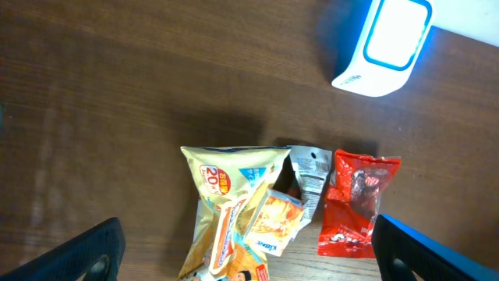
camera-to-yellow snack bag at (235, 172) distance: 0.285 m
end effector to the white barcode scanner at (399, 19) axial: 0.279 m
the white barcode scanner L/R of the gripper: Right
left/right shift for the yellow snack bag at (235, 172): Left 0.016 m
